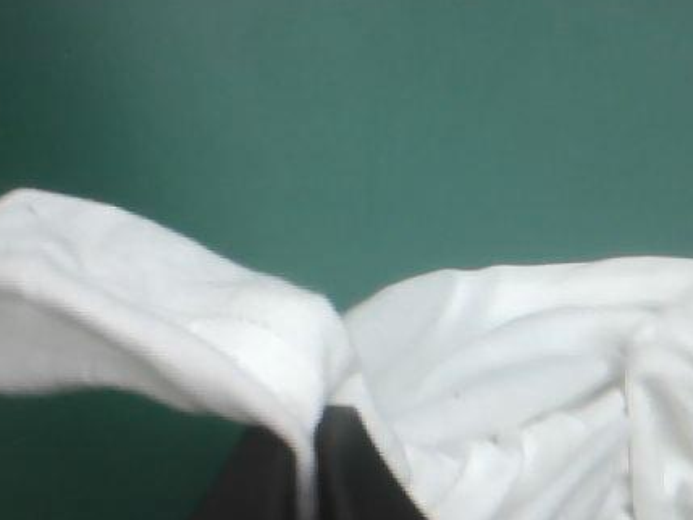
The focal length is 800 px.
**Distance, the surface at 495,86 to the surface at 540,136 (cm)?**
3 centimetres

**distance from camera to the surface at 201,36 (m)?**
0.39 metres

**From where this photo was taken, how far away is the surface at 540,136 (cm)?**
39 centimetres

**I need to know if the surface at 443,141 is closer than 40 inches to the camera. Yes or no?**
yes

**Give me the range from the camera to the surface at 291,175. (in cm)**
38 centimetres

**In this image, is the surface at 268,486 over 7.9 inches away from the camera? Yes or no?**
no

